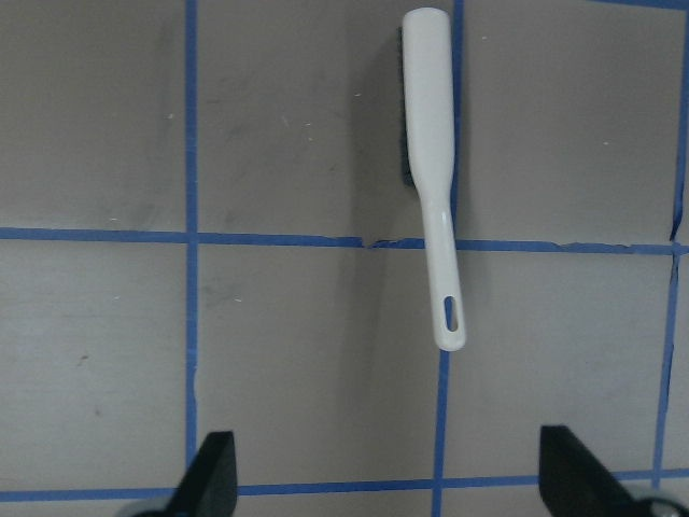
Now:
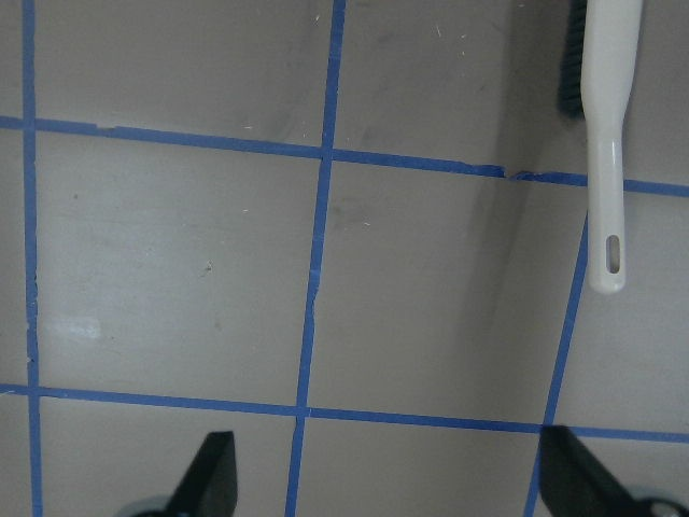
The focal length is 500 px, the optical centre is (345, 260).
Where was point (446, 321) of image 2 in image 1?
[325, 387]
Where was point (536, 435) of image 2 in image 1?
[429, 491]
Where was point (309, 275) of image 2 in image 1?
[186, 354]
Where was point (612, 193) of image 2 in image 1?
[444, 258]
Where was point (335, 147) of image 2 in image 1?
[199, 231]
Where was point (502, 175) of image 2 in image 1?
[360, 245]
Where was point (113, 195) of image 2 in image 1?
out of view
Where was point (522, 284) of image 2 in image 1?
[393, 344]
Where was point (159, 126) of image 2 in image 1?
[26, 225]
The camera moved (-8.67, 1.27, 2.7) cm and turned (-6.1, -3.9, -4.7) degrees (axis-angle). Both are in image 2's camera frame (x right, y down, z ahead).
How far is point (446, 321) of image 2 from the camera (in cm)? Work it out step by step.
Same point in image 1: (325, 387)
Lens distortion: small
With the camera's turn undone = (325, 387) rotated by (6.1, 3.9, 4.7) degrees = (351, 331)
Shift in x = 351 − 446 = -95 px
Pixels from centre = 351 − 345 = 6 px
Depth = (focal length × move right − pixels from centre × move ahead) / shift = (500 × (-8.67) − 6 × 2.7) / (-95) = (-4335 − 16.2) / (-95) = -4351.2 / (-95) = 45.8 cm
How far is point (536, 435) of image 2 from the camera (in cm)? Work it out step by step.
Same point in image 1: (429, 491)
Lens distortion: small
With the camera's turn undone = (429, 491) rotated by (6.1, 3.9, 4.7) degrees = (443, 439)
Shift in x = 443 − 536 = -93 px
Pixels from centre = 443 − 345 = 98 px
Depth = (focal length × move right − pixels from centre × move ahead) / shift = (500 × (-8.67) − 98 × 2.7) / (-93) = (-4335 − 264.6) / (-93) = -4599.6 / (-93) = 49.5 cm
